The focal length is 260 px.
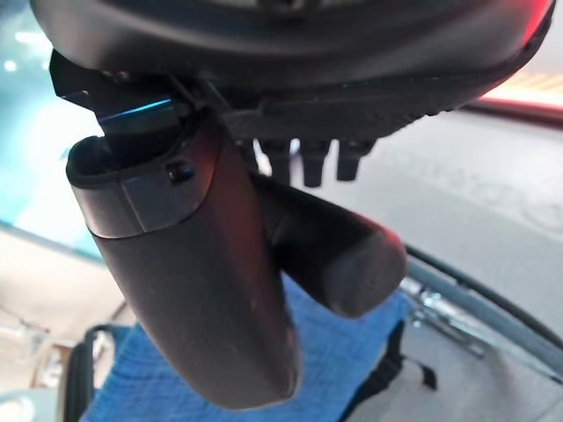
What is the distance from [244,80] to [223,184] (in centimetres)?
2.4

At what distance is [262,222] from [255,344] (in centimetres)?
3.6

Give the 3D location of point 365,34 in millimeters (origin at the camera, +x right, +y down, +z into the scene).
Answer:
(15, -32, 46)

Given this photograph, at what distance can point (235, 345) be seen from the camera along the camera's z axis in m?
0.08

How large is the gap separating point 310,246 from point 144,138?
0.05m

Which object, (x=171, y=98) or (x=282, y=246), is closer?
(x=171, y=98)

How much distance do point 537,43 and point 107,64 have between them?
9.8cm

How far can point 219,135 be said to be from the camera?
66 millimetres

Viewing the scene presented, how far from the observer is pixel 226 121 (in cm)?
7.0

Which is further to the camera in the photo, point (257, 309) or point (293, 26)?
point (257, 309)

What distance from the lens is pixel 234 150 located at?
0.07 meters

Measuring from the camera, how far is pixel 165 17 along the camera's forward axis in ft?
0.15

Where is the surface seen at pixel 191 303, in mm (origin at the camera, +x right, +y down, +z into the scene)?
(-24, 22, 70)

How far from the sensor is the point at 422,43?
1.93 inches

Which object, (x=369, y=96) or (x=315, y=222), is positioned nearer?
(x=369, y=96)

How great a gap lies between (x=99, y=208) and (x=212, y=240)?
0.03m

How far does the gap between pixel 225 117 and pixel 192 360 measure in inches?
2.78

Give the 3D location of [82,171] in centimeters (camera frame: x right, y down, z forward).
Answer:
(-4.5, -1.1, 6.0)

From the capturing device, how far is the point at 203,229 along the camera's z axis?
6.2cm

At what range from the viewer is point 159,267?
66 millimetres

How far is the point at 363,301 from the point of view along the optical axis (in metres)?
0.08
